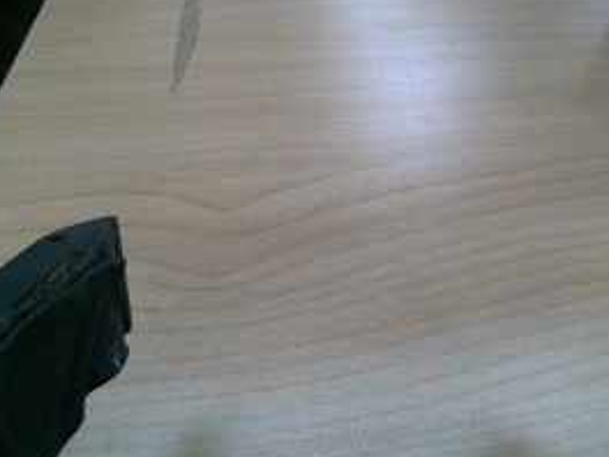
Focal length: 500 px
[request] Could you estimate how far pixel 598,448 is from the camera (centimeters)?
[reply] Roughly 10.9 centimeters.
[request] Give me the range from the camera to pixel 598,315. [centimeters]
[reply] Roughly 13.1 centimeters.
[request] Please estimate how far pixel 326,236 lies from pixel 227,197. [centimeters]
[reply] Roughly 3.6 centimeters.
